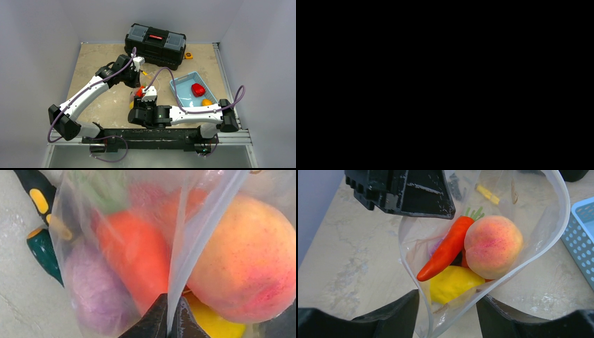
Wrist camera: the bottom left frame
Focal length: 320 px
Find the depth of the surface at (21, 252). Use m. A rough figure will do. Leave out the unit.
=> 0.33
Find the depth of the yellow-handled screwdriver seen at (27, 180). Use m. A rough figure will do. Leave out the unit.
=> 0.30
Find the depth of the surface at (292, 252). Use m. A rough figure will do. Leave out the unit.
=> 0.17
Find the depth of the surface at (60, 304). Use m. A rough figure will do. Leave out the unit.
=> 0.34
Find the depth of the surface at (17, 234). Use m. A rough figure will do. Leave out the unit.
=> 0.32
